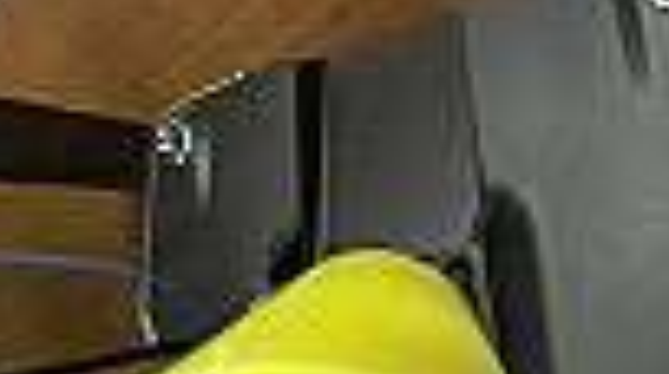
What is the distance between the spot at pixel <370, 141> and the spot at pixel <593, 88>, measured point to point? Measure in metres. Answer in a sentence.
The estimated distance from the spot at pixel <593, 88> to the spot at pixel <370, 141> is 0.236 m.
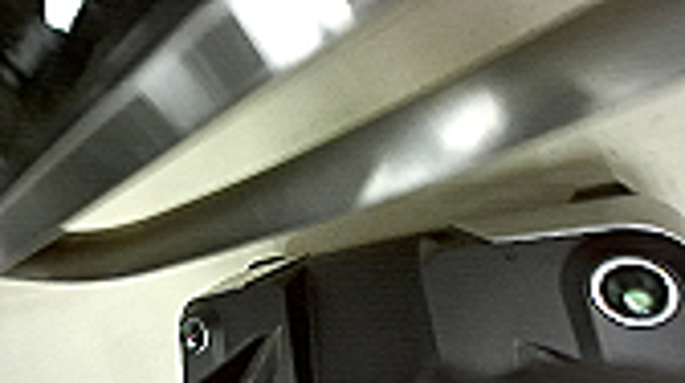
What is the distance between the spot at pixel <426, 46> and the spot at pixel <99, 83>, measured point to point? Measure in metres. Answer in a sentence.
The estimated distance from the spot at pixel <99, 83> to the spot at pixel <426, 46> is 0.635 m.
